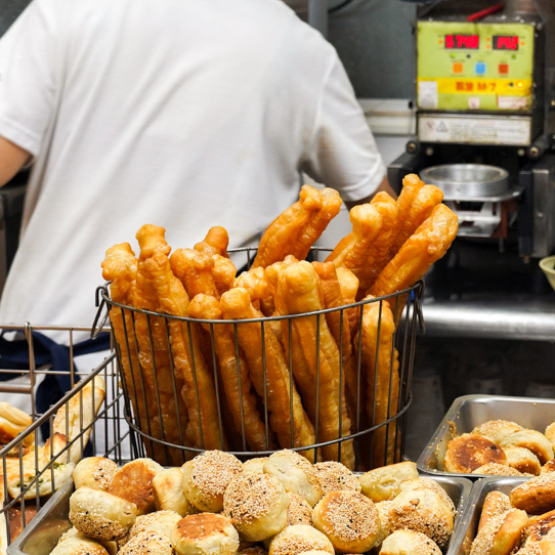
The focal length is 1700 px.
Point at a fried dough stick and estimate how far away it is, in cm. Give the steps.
Pixel: (127, 336)
Edges: (113, 246), (150, 455)
Apparent span = √((150 − 113)² + (455 − 246)²) = 212 px
Real span ≈ 25.2 cm
Distance from the camera = focal length × real span / apparent span = 1700 × 25.2 / 212 = 202.1 cm
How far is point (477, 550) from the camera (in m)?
1.767
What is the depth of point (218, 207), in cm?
285.3
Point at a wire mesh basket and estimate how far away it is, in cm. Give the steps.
Pixel: (270, 377)
Edges: (123, 377), (409, 380)
Apparent span = √((409 − 123)² + (380 − 377)²) = 286 px
Real span ≈ 33.8 cm
Distance from the camera = focal length × real span / apparent span = 1700 × 33.8 / 286 = 200.9 cm
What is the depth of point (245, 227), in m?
2.875
